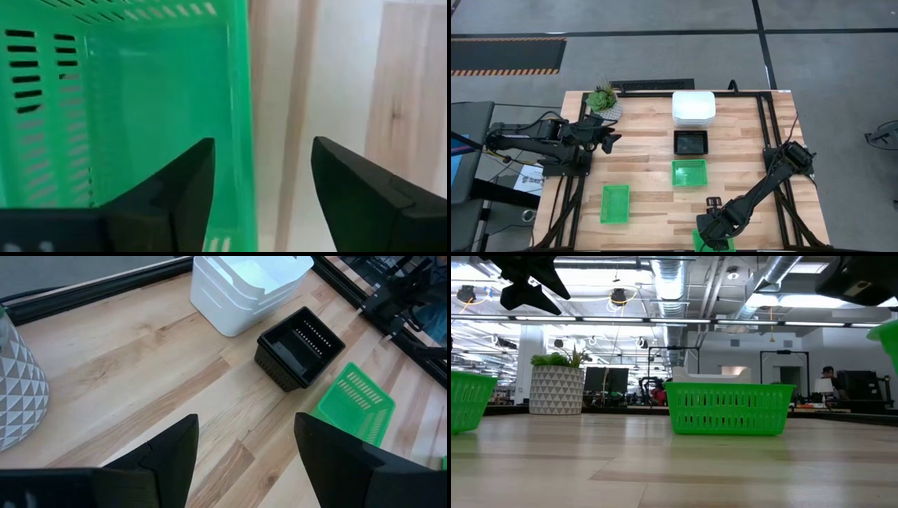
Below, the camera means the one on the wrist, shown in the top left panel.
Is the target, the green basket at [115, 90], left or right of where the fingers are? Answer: Left.
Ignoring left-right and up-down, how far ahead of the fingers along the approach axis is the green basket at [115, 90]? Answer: 6.9 cm.
